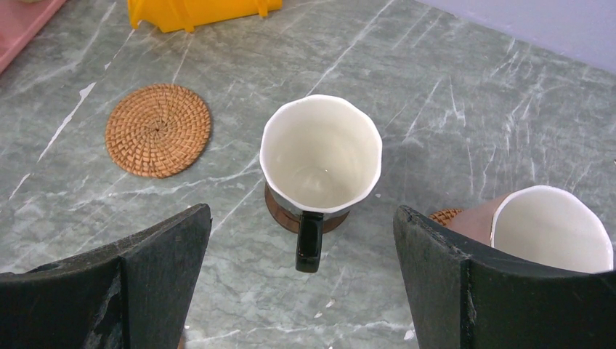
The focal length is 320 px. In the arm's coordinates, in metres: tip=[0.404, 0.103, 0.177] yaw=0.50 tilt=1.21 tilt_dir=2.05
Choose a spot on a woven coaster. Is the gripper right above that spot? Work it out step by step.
Woven coaster: pixel (159, 123)
Going straight down, the gripper lands at: (300, 233)
Gap right in the image ≈ -0.148 m
Gap up in the image ≈ 0.127 m
Image right, in the arm's axes = (cos(yaw), sin(yaw)) = (cos(0.50), sin(0.50)) = (0.878, 0.479)
Image up, in the arm's axes = (-sin(yaw), cos(yaw)) = (-0.479, 0.878)
Move = gap right × image right + gap up × image up = -0.148 × (0.878, 0.479) + 0.127 × (-0.479, 0.878) = (-0.191, 0.041) m
Goal = tip + move = (0.404, 0.103) + (-0.191, 0.041) = (0.213, 0.144) m
Length of the move = √((-0.191)² + 0.041²) = 0.195 m
Lined up (within 0.02 m)? 0.195 ≥ 0.02, so no
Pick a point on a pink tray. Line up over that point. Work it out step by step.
Pink tray: pixel (24, 17)
Going straight down, the gripper lands at: (300, 233)
Gap right in the image ≈ -0.320 m
Gap up in the image ≈ 0.256 m
Image right, in the arm's axes = (cos(yaw), sin(yaw)) = (cos(0.50), sin(0.50)) = (0.878, 0.479)
Image up, in the arm's axes = (-sin(yaw), cos(yaw)) = (-0.479, 0.878)
Move = gap right × image right + gap up × image up = -0.320 × (0.878, 0.479) + 0.256 × (-0.479, 0.878) = (-0.404, 0.071) m
Goal = tip + move = (0.404, 0.103) + (-0.404, 0.071) = (0.000, 0.174) m
Length of the move = √((-0.404)² + 0.071²) = 0.410 m
Lined up before moving (within 0.02 m)? 0.410 ≥ 0.02, so no
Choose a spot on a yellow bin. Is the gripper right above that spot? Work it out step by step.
Yellow bin: pixel (173, 14)
Going straight down, the gripper lands at: (300, 233)
Gap right in the image ≈ -0.141 m
Gap up in the image ≈ 0.245 m
Image right, in the arm's axes = (cos(yaw), sin(yaw)) = (cos(0.50), sin(0.50)) = (0.878, 0.479)
Image up, in the arm's axes = (-sin(yaw), cos(yaw)) = (-0.479, 0.878)
Move = gap right × image right + gap up × image up = -0.141 × (0.878, 0.479) + 0.245 × (-0.479, 0.878) = (-0.241, 0.148) m
Goal = tip + move = (0.404, 0.103) + (-0.241, 0.148) = (0.163, 0.251) m
Length of the move = √((-0.241)² + 0.148²) = 0.283 m
Lined up (within 0.02 m)? 0.283 ≥ 0.02, so no
